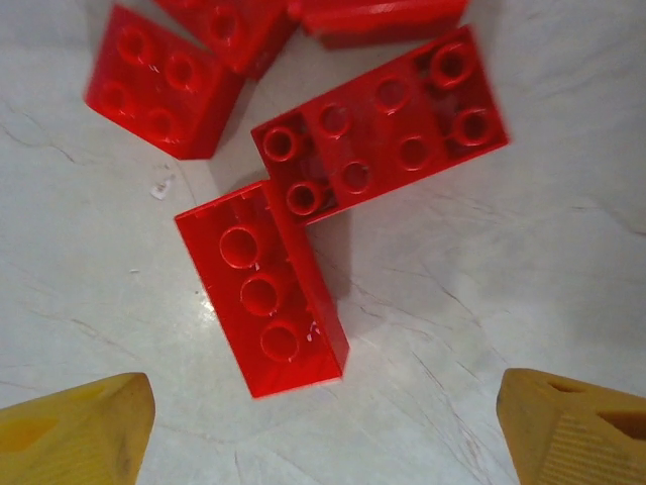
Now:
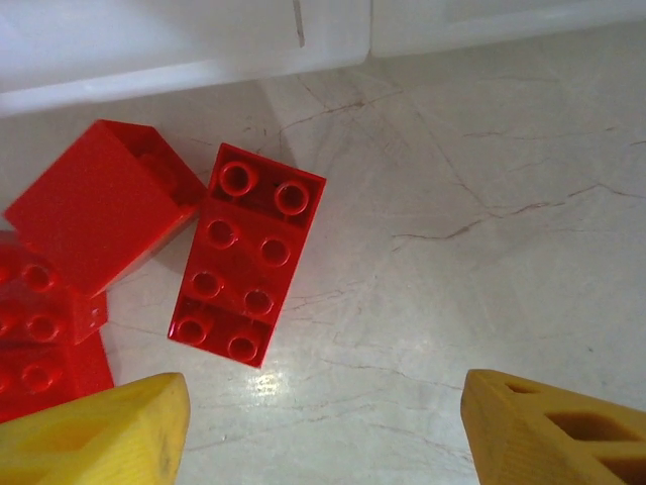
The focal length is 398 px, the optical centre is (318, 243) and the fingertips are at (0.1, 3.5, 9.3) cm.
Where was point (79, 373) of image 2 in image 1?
[208, 102]
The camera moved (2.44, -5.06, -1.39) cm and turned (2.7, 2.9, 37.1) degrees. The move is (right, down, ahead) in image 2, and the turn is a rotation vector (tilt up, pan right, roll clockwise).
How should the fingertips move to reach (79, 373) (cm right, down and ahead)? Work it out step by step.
Match in image 1: (208, 102)
Lens distortion: small
Without the rotation = (208, 102) rotated by (-2.7, -2.9, -37.1) degrees = (131, 220)
Parallax in y = 220 − 373 = -153 px
Pixels from centre = 220 − 243 = -23 px
Depth = (focal length × move down − pixels from centre × move ahead) ÷ parallax = (398 × (-5.06) − (-23) × (-1.39)) ÷ (-153) = (-2013.88 − 31.97) ÷ (-153) = -2045.85 ÷ (-153) = 13.4 cm
Right of the camera = (x − centre x) × depth ÷ focal length = (79 − 318) × 13.4 ÷ 398 = -8.0 cm
Down from the camera = (y − centre y) × depth ÷ focal length = (373 − 243) × 13.4 ÷ 398 = 4.4 cm
From the fingertips = (right, down, depth) − fingertips = (-8.0, 4.4, 13.4) − (0.1, 3.5, 9.3) = (-8.1, 0.9, 4.1) cm
Between the fingers? no
